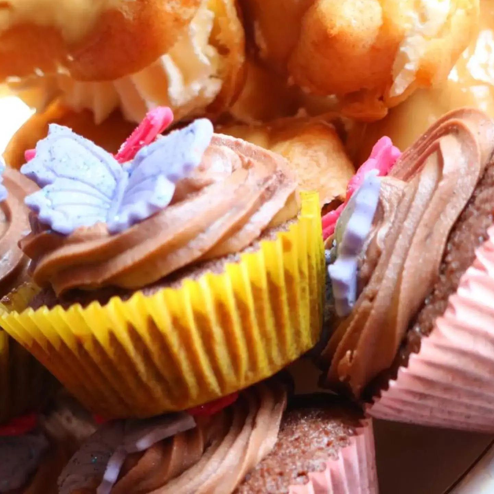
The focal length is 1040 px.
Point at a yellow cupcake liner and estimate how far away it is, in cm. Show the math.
Position in the image: (183, 328)
Opposite edges: (47, 365), (322, 291)
Span in the image = √((322 − 47)² + (365 − 291)²) = 285 px
Actual span ≈ 5.6 cm
Depth = focal length × actual span / span in the image = 1040 × 5.6 / 285 = 20.4 cm
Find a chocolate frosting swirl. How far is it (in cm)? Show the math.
Position in the image: (408, 243)
Opposite edges: (342, 387), (470, 109)
Span in the image = √((470 − 342)² + (387 − 109)²) = 306 px
Actual span ≈ 6.0 cm
Depth = focal length × actual span / span in the image = 1040 × 6.0 / 306 = 20.4 cm
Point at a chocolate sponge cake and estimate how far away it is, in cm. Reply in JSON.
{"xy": [468, 273], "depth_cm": 19.4}
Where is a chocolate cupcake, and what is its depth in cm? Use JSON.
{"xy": [165, 268], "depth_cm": 19.8}
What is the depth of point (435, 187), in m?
0.206
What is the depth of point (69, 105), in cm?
29.8
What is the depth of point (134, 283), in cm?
19.9
